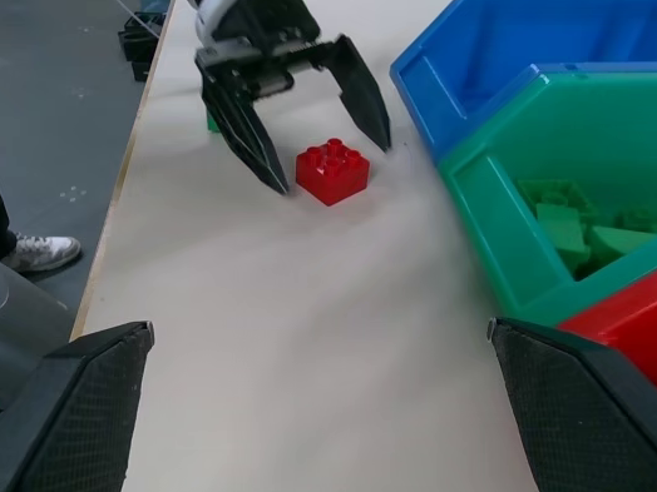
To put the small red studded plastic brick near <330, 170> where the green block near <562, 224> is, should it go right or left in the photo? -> right
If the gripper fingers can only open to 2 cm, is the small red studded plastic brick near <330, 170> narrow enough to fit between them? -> no
